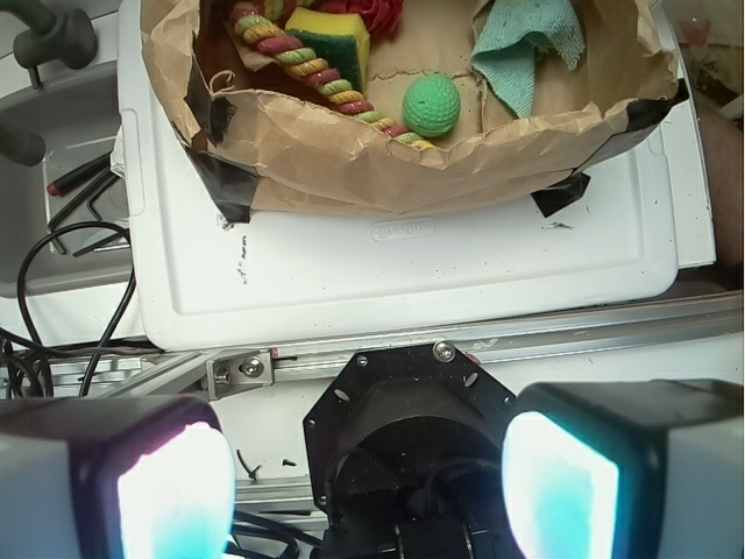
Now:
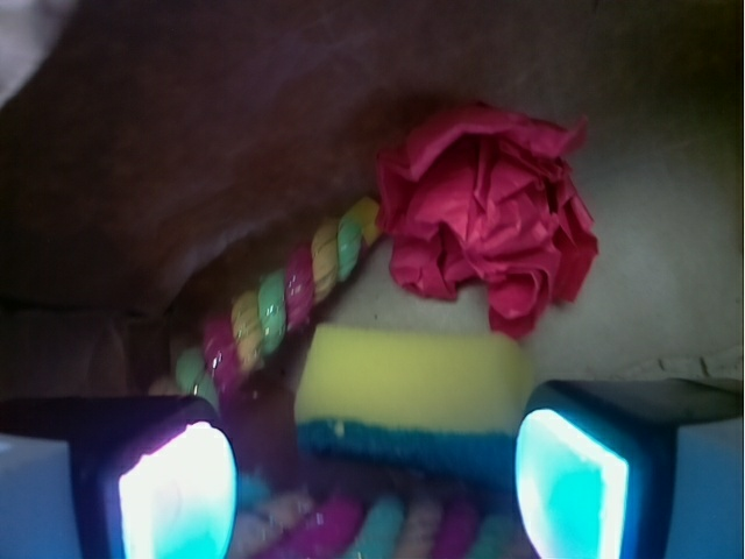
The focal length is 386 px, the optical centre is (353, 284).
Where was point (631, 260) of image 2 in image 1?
[431, 47]
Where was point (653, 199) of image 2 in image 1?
[447, 27]
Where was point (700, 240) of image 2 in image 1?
[459, 47]
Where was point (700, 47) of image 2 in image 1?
out of view
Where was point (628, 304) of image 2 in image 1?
[425, 62]
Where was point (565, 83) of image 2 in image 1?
out of view
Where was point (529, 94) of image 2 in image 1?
out of view
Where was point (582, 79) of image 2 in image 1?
out of view
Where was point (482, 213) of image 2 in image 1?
out of view
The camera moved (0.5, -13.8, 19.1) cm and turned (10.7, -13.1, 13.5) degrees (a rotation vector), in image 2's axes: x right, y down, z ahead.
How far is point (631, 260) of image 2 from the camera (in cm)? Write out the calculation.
In image 1: (431, 47)
Lens distortion: too large to triangulate
Depth ≈ 11.2 cm
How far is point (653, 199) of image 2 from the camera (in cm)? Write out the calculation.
In image 1: (447, 27)
Lens distortion: too large to triangulate
Depth ≈ 11.2 cm
